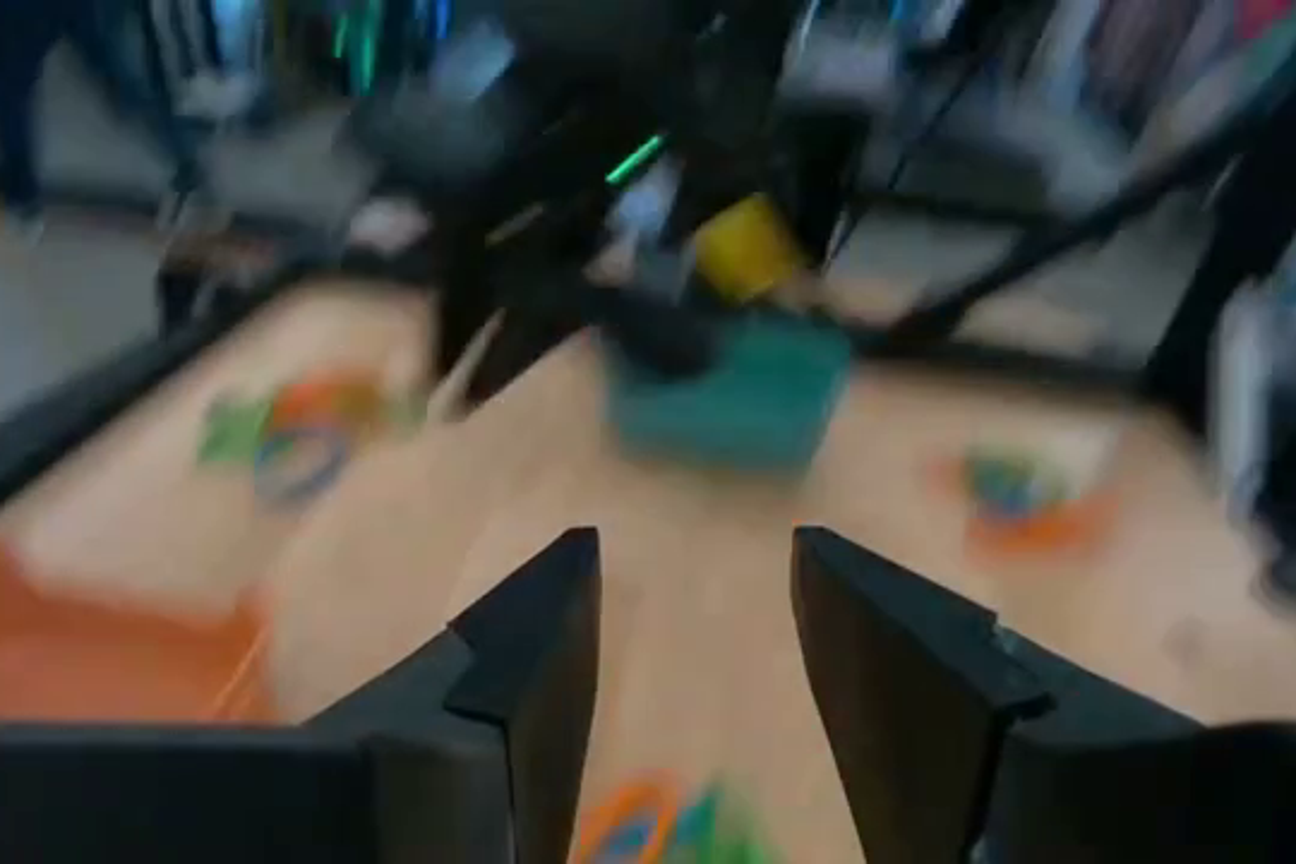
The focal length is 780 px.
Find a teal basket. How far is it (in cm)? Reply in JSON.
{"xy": [706, 430], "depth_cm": 48.1}
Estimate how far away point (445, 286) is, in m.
0.335
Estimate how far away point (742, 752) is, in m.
0.333
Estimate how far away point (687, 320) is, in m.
0.289
